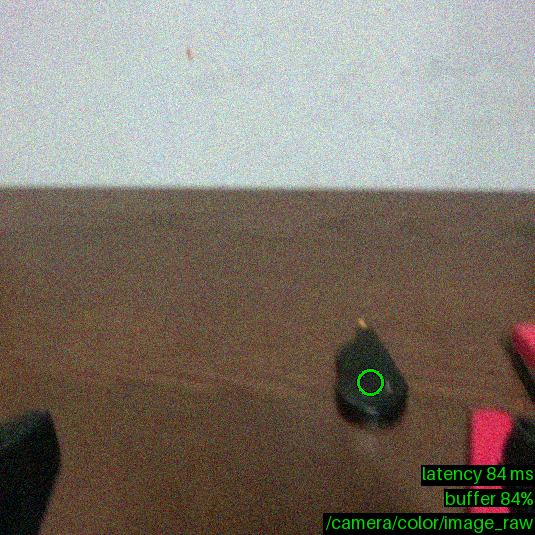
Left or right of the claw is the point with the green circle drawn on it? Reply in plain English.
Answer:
The side of the gripper that the point with the green circle drawn on it is on is the right.
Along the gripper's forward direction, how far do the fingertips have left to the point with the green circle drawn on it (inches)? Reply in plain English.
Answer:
To be level with the point with the green circle drawn on it, the gripper must still advance 6.9 inches.
